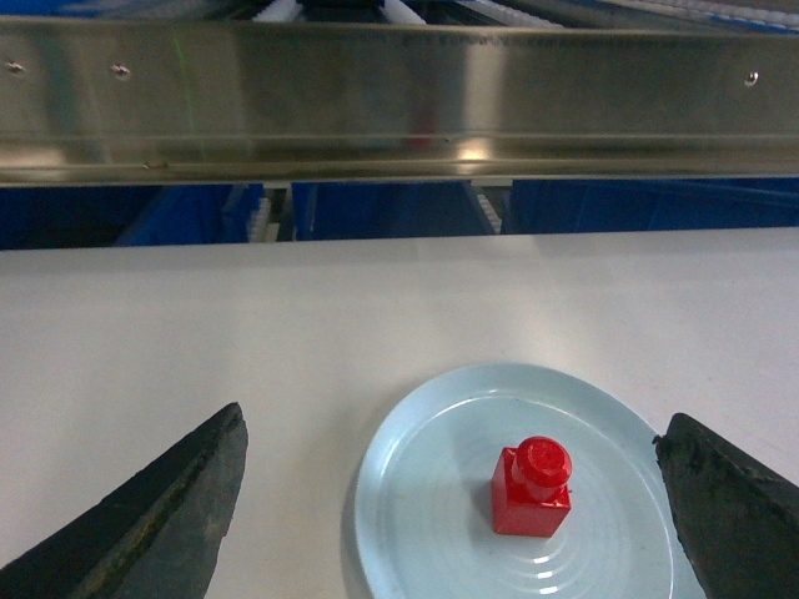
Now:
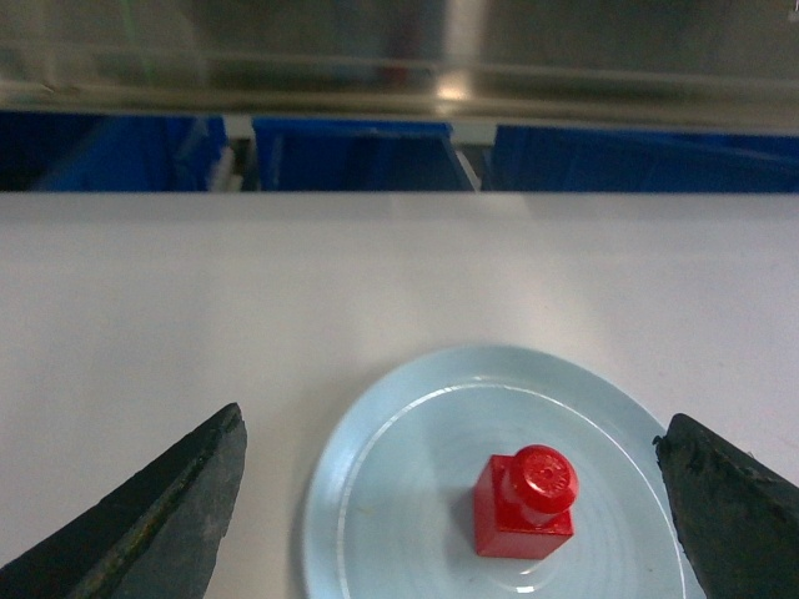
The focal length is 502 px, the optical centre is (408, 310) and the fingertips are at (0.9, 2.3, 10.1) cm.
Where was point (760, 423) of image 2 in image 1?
[743, 428]
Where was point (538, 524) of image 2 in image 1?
[542, 500]
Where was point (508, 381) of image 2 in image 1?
[520, 393]
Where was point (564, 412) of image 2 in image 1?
[569, 419]
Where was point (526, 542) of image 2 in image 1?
[533, 516]
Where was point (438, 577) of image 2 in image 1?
[463, 549]
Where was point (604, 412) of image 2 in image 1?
[604, 419]
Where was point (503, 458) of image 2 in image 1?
[513, 449]
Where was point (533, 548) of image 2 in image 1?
[540, 523]
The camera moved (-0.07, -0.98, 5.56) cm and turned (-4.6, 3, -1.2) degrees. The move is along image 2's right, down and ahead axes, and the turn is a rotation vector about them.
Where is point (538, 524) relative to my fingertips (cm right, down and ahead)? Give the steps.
Match in image 1: (542, 500)
Lens distortion: small
Corrected for the turn = (542, 500) rotated by (4.6, -3, 1.2) degrees = (508, 456)
Disparity in y = 456 − 524 = -68 px
Pixels from centre = 456 − 310 = 146 px
Depth = (focal length × move down − pixels from centre × move ahead) / disparity = (502 × (-0.98) − 146 × 5.56) / (-68) = (-491.96 − 811.76) / (-68) = -1303.72 / (-68) = 19.2 cm
Right of the camera = (x − centre x) × depth / focal length = (538 − 408) × 19.2 / 502 = 5.0 cm
Down from the camera = (y − centre y) × depth / focal length = (524 − 310) × 19.2 / 502 = 8.2 cm
From the fingertips = (right, down, depth) − fingertips = (5.0, 8.2, 19.2) − (0.9, 2.3, 10.1) = (4.1, 5.9, 9.1) cm
Would the fingertips close on that exact spot? no
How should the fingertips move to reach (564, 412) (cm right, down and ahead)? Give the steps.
Match in image 1: (569, 419)
Lens distortion: small
Corrected for the turn = (569, 419) rotated by (4.6, -3, 1.2) degrees = (537, 379)
Disparity in y = 379 − 412 = -33 px
Pixels from centre = 379 − 310 = 69 px
Depth = (focal length × move down − pixels from centre × move ahead) / disparity = (502 × (-0.98) − 69 × 5.56) / (-33) = (-491.96 − 383.64) / (-33) = -875.6 / (-33) = 26.5 cm
Right of the camera = (x − centre x) × depth / focal length = (564 − 408) × 26.5 / 502 = 8.2 cm
Down from the camera = (y − centre y) × depth / focal length = (412 − 310) × 26.5 / 502 = 5.4 cm
From the fingertips = (right, down, depth) − fingertips = (8.2, 5.4, 26.5) − (0.9, 2.3, 10.1) = (7.3, 3.1, 16.4) cm
Would the fingertips close on that exact spot? no
